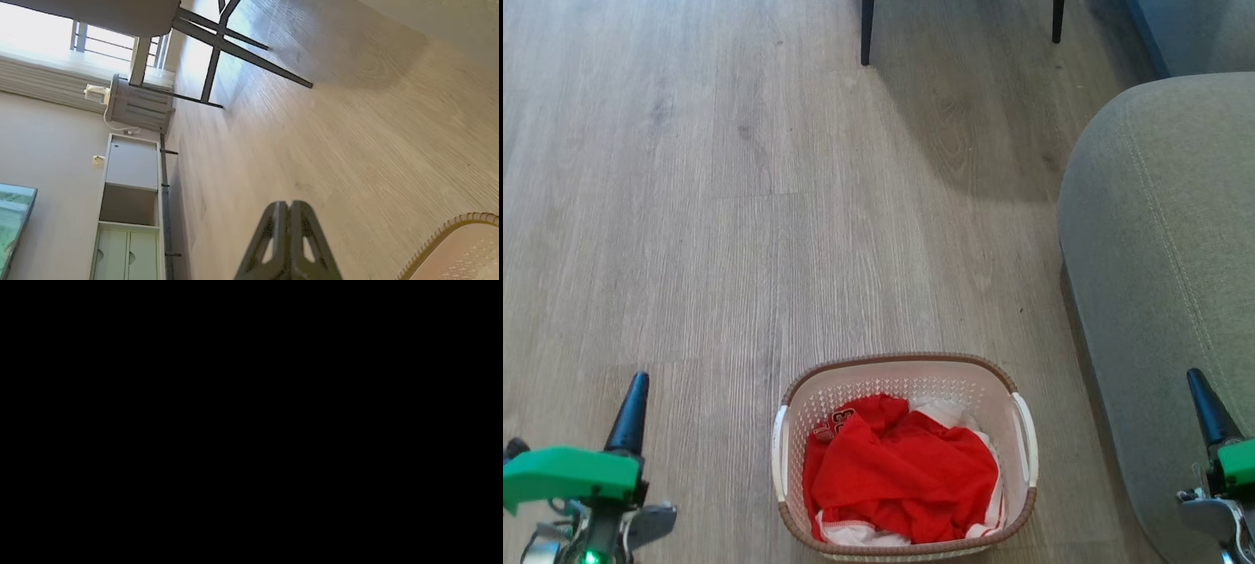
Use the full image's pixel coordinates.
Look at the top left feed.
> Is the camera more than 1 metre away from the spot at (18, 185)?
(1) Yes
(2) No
1
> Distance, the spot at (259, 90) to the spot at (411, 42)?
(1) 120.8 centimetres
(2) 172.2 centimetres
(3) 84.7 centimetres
3
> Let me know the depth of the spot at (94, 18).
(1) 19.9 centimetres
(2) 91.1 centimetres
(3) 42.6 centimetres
2
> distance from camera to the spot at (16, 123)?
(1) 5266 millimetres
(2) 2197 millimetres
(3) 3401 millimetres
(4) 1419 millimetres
3
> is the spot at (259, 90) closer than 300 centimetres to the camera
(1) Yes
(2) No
1
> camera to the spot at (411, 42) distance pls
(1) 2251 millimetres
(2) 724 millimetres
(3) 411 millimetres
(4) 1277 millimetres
2
